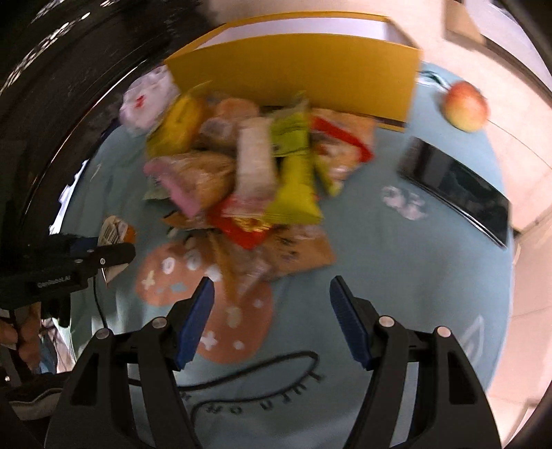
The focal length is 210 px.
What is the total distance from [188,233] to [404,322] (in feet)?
0.730

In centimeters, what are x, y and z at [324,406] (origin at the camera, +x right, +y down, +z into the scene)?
(4.1, 14.3, 12.1)

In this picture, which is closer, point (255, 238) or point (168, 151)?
point (255, 238)

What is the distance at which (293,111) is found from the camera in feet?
0.683

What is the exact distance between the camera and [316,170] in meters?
0.210

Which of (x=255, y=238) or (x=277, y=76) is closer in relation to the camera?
(x=255, y=238)

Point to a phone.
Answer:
(455, 180)

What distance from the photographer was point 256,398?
133 millimetres

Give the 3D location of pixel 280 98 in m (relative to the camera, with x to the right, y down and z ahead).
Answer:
(0.008, -0.160, 0.231)

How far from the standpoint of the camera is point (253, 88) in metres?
0.226

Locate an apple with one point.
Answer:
(466, 105)

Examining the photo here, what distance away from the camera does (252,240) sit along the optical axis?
15.9 cm

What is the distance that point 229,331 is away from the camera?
0.536ft

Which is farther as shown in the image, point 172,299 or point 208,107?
point 208,107

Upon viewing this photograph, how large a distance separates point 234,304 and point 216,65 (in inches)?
10.62

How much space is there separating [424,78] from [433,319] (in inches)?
17.00

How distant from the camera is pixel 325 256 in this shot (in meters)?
0.169

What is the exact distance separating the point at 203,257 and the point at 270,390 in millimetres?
137

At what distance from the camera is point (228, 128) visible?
210mm
